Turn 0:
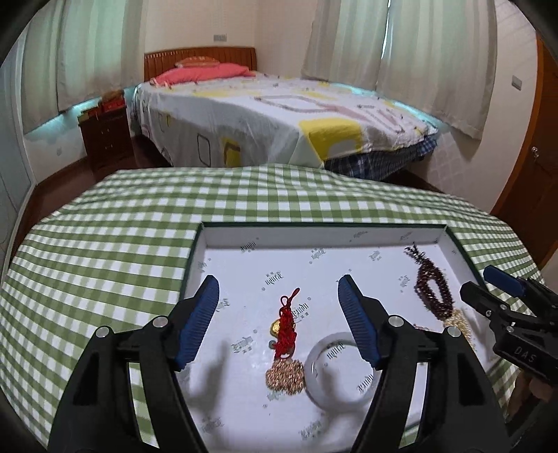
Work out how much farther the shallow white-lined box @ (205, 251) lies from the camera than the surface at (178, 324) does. 15.0 cm
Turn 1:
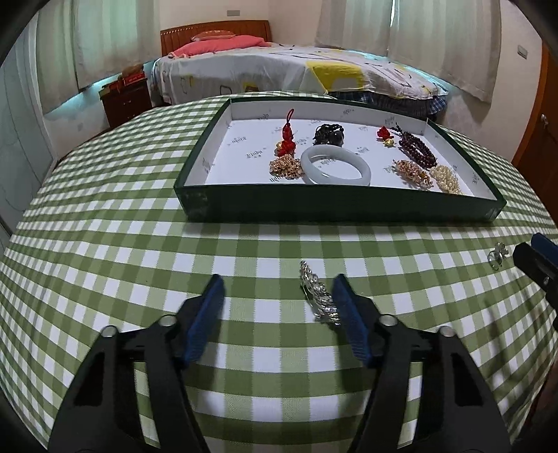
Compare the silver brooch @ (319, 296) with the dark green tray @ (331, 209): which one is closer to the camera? the silver brooch
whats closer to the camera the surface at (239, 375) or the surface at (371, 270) the surface at (239, 375)
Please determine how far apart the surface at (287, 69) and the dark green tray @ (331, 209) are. 48.6 cm
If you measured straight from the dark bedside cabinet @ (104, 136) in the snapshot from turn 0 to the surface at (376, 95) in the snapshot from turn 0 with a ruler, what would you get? 227.6 cm
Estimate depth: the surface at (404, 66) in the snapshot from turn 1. 111.1 cm
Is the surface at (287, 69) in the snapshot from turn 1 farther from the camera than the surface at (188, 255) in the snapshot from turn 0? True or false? true
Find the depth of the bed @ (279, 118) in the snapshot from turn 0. 41.5 cm
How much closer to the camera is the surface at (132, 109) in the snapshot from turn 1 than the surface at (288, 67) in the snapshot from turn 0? 46.9 cm
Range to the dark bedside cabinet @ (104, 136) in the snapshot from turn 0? 124.2 cm
